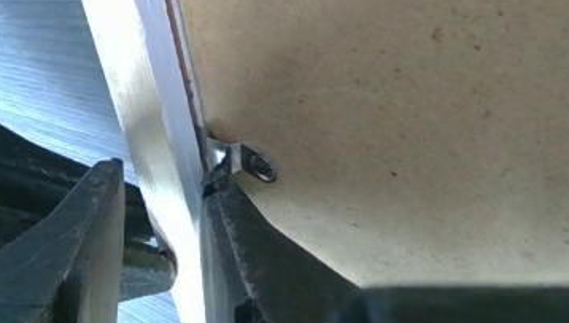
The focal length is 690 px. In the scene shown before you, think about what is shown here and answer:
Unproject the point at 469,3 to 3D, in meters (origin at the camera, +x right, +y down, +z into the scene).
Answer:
(0.024, -0.021, 0.096)

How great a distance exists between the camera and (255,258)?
0.308ft

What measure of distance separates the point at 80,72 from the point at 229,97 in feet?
0.208

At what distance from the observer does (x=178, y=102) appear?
146 millimetres

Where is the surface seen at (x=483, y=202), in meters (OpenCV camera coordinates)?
(0.031, 0.006, 0.117)

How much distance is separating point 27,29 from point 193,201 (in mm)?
75

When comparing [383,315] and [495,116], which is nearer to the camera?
[383,315]

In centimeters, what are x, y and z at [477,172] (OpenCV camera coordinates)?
(2.9, 0.1, 11.4)

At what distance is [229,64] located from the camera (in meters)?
0.133

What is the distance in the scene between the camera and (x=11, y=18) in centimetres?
18.8

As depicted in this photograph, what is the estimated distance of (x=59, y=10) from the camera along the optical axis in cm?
17.0

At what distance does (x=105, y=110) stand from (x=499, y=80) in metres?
0.116

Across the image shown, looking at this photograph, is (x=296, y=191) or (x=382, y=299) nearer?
(x=382, y=299)

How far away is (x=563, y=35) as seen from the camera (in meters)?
0.091

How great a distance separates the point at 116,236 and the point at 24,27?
8.7 centimetres

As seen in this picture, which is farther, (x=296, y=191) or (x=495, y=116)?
(x=296, y=191)

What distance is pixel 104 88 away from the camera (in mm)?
178

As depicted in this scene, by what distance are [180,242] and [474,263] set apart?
0.068 meters

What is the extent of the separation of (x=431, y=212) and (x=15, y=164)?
85mm

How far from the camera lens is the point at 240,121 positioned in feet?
0.463

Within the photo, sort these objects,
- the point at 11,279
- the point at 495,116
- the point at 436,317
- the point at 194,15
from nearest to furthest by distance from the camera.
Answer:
the point at 436,317 → the point at 11,279 → the point at 495,116 → the point at 194,15

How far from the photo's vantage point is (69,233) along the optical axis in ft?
0.328

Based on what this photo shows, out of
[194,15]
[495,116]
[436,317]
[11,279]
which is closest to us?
[436,317]
